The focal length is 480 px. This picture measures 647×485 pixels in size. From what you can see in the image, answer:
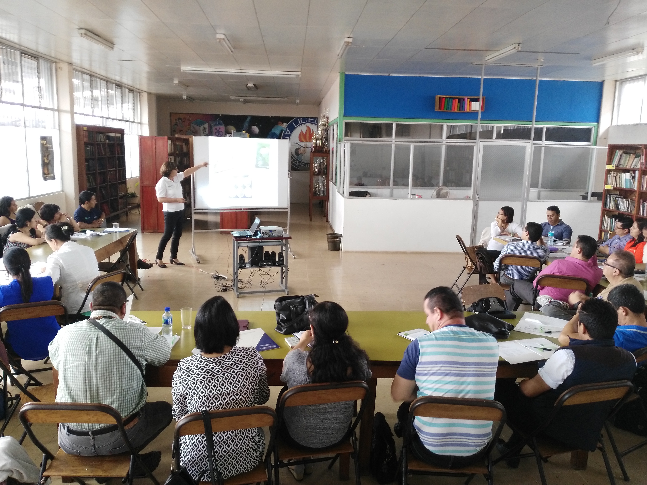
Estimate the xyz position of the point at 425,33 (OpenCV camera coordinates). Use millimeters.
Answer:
(1252, -2560, 5854)

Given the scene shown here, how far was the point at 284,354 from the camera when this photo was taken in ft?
8.40

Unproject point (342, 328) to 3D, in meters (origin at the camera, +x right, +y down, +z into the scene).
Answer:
(0.09, 0.38, 2.13)

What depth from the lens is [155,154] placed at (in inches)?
389

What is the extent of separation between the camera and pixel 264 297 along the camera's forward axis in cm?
587

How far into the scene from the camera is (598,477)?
8.90ft

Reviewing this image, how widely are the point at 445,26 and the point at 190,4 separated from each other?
2846mm

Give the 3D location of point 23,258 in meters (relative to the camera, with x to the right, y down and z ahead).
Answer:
(-2.04, 0.11, 3.26)

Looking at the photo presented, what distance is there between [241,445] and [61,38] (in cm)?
687

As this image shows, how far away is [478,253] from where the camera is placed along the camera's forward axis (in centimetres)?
545

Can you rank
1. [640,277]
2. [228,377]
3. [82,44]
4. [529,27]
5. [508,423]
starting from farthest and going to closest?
[82,44] > [529,27] > [640,277] > [508,423] > [228,377]

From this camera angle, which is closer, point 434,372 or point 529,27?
point 434,372

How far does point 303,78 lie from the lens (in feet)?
32.1

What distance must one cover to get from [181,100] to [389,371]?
14.3m

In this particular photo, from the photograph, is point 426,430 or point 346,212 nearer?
point 426,430

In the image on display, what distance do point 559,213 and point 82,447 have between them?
6.25 m

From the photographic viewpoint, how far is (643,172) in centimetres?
793

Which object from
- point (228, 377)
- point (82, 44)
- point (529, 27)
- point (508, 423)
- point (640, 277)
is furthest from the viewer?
point (82, 44)

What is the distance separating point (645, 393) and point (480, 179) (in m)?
5.58

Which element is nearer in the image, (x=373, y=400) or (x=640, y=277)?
(x=373, y=400)

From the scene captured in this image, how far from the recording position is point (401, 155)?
8.17m

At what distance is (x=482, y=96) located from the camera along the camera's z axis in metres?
8.99

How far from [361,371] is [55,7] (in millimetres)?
5361
